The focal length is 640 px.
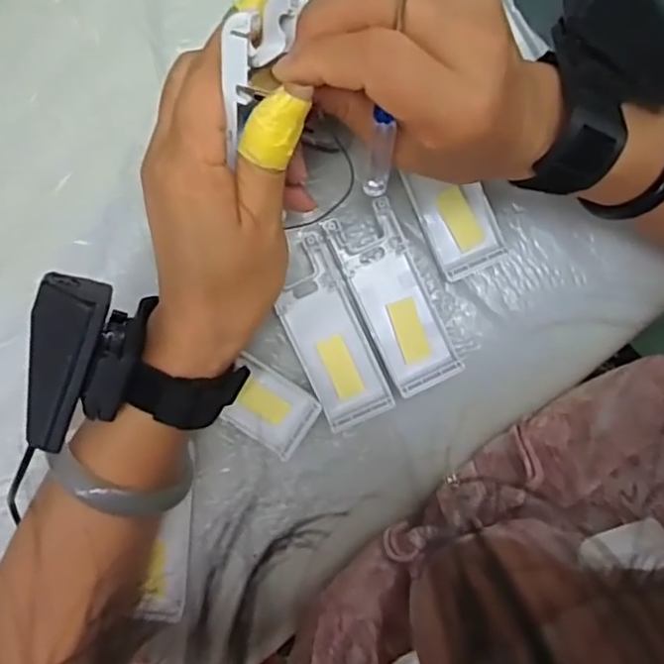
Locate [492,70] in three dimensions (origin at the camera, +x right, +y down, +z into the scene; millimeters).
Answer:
(57, -92, 225)

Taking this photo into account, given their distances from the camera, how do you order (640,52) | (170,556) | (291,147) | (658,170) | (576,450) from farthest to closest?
1. (170,556)
2. (576,450)
3. (658,170)
4. (640,52)
5. (291,147)

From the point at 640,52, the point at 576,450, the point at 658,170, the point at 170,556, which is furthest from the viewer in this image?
the point at 170,556

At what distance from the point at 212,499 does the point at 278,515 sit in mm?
40

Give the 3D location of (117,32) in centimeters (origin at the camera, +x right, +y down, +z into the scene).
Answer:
(-11.3, -15.8, 33.4)

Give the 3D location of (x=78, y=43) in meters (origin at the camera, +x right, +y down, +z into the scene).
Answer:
(-0.133, -0.152, 0.335)

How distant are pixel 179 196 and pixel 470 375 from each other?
0.200 metres

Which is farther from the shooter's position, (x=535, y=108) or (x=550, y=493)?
(x=550, y=493)

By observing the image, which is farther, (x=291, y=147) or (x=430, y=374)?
(x=430, y=374)

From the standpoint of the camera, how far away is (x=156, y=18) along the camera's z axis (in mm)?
336

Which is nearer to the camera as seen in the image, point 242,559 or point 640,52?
point 640,52

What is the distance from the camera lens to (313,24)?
9.21 inches

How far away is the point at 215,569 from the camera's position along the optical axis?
37.0cm

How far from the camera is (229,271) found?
0.255 metres

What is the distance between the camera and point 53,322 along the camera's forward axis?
255 millimetres

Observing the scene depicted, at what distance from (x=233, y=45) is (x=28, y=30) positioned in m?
0.174

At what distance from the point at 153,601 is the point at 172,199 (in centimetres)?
23.6

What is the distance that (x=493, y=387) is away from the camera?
0.372 meters

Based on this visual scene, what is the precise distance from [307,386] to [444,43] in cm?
19.9

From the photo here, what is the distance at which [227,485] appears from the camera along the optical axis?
0.373m

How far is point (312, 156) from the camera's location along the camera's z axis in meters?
0.346

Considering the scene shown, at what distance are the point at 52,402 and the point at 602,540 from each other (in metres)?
0.233

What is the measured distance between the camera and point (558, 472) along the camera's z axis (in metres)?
0.332
